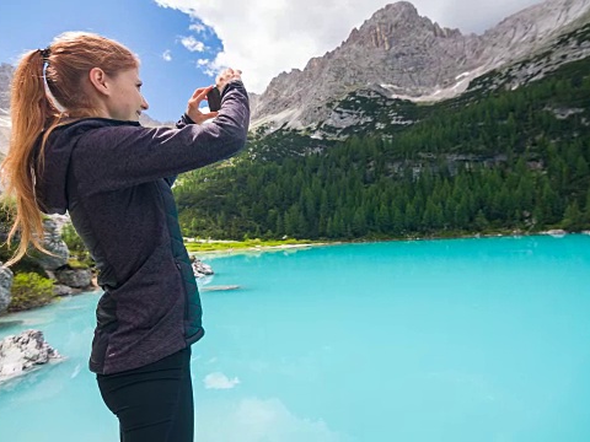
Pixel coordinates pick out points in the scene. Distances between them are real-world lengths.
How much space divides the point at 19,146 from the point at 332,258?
38112 mm

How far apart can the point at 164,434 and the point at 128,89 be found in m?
1.31

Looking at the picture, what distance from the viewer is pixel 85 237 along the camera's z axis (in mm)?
1591

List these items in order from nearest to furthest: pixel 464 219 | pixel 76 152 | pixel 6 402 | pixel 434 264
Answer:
pixel 76 152 < pixel 6 402 < pixel 434 264 < pixel 464 219

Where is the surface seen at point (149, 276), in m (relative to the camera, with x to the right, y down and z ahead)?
(-0.53, 0.20, 1.55)

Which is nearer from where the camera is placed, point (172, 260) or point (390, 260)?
point (172, 260)

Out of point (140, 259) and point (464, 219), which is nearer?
point (140, 259)

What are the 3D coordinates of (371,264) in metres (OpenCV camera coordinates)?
(5.44, 3.09, 30.44)

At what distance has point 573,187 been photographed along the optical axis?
71.7 metres

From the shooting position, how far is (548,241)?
1754 inches

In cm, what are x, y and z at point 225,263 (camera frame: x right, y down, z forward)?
(-642, 393, 3977)

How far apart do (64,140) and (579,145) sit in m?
95.8

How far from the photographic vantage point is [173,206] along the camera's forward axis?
1.78 m

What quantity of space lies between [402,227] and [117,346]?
74.9 m

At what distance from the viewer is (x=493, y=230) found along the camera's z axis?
66.8m

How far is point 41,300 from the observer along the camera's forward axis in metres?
17.4

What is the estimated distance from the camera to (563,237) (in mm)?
49818

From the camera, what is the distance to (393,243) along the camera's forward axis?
6105cm

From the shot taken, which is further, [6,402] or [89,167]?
[6,402]

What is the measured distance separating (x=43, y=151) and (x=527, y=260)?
2904cm

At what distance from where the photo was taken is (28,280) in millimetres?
16638

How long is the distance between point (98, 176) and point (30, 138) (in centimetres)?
35

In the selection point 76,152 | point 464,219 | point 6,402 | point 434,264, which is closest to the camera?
point 76,152
